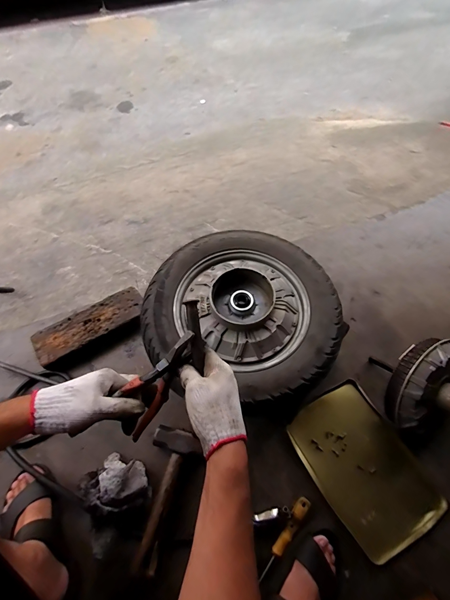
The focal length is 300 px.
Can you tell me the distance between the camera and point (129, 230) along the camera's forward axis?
43.36 inches

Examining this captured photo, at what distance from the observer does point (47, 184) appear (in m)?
1.447

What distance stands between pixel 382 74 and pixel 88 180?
7.163ft

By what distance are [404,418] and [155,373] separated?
1.682 ft

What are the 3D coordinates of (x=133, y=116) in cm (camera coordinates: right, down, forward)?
(-58.1, -115.8, 188.2)

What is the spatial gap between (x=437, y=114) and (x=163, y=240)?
6.646 ft

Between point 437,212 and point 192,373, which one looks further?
point 437,212

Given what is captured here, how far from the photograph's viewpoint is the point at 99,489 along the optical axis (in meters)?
0.583

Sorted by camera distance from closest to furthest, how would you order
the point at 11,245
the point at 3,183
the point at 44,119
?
1. the point at 11,245
2. the point at 3,183
3. the point at 44,119

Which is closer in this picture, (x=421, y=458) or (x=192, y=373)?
(x=192, y=373)

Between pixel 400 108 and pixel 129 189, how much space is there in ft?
6.084

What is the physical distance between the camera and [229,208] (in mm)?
1138

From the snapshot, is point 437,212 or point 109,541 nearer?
point 109,541

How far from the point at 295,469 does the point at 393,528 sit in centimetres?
21.8

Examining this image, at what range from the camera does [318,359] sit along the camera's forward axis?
1.745ft

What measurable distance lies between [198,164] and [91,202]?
50.9cm

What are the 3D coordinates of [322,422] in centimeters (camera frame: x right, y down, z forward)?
(23.3, 29.2, 71.0)

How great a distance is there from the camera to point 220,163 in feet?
4.447

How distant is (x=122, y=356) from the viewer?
0.816 m

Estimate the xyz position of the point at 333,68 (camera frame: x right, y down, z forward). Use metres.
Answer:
(0.788, -1.674, 2.155)

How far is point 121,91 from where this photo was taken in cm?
200.7

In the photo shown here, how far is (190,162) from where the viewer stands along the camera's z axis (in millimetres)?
1397

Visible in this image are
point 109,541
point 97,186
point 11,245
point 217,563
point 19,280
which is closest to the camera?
point 217,563
